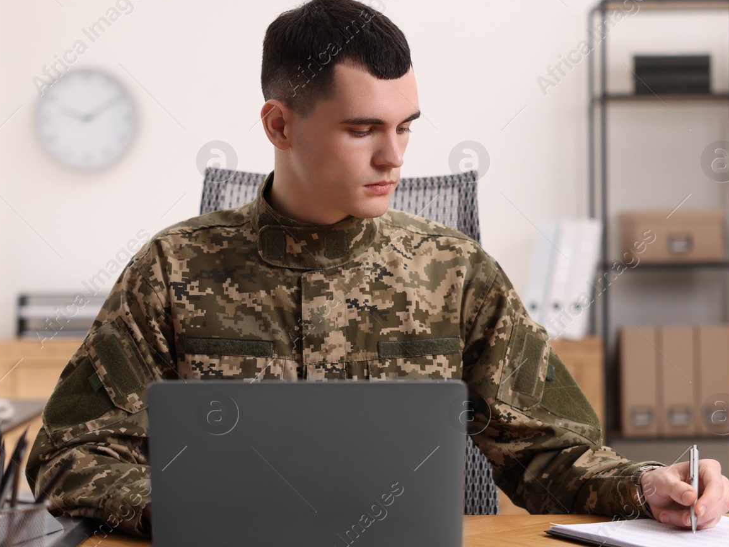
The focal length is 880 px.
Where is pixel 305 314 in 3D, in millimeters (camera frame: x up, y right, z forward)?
(-61, -88, 1310)

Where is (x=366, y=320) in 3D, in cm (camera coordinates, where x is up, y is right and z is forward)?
(-7, 0, 134)

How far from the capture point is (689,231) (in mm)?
3020

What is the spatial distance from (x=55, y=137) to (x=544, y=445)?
2392 mm

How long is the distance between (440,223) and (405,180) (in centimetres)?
12

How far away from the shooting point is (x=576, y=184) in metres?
3.21

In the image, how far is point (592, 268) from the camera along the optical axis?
2935 millimetres

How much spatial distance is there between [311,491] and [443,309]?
0.65 meters

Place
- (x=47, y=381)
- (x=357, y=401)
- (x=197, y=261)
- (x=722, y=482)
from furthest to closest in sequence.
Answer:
(x=47, y=381), (x=197, y=261), (x=722, y=482), (x=357, y=401)

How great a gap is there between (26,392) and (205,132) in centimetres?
106

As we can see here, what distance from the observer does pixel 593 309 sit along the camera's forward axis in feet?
10.4

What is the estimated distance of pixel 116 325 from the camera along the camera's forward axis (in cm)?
124

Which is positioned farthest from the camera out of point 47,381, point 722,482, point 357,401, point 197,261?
point 47,381

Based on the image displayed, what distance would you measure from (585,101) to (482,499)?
2.15 meters

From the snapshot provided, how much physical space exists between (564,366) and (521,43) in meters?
2.11

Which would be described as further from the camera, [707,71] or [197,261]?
[707,71]

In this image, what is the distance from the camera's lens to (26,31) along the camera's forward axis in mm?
3083

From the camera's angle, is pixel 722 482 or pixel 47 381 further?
pixel 47 381

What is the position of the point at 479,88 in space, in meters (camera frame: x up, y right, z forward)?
(0.66, 0.41, 3.16)

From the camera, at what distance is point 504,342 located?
1.33 meters

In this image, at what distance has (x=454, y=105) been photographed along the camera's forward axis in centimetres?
315

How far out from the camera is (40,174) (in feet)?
10.1

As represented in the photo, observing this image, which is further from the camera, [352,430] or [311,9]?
[311,9]
